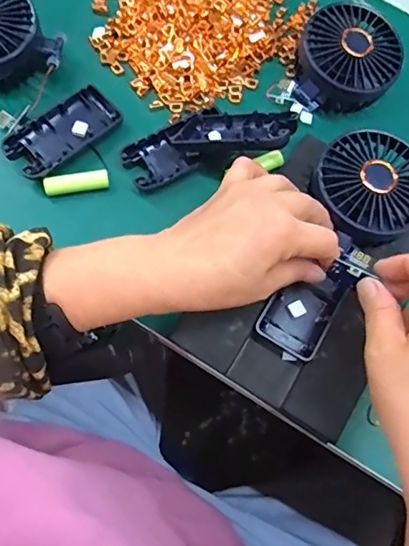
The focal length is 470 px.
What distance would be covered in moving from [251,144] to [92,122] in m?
0.143

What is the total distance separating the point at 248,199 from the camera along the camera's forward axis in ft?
0.918

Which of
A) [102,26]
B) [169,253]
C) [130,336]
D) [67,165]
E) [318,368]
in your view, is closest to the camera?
[169,253]

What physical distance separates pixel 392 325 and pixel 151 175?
0.219 m

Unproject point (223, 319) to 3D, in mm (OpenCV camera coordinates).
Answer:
(13, 33, 332)

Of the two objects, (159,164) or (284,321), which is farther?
(159,164)

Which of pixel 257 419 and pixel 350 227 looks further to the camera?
pixel 257 419

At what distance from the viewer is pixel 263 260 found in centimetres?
27.2

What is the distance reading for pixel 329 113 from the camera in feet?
1.404

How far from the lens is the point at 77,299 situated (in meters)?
0.268

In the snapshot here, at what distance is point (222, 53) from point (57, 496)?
1.222 feet

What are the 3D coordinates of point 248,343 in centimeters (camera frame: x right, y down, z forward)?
(3.2, 5.0, 33.8)

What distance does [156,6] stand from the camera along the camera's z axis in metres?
0.417

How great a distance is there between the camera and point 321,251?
0.295m

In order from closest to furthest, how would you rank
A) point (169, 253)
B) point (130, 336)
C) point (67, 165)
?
point (169, 253) → point (67, 165) → point (130, 336)

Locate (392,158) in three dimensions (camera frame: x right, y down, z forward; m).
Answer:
(0.142, -0.086, 0.357)

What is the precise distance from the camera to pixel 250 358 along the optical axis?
0.337 metres

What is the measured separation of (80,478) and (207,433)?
31.60 inches

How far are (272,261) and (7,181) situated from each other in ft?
0.764

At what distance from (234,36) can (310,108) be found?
0.100 meters

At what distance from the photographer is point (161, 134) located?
391 mm

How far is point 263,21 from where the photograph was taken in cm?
43.5
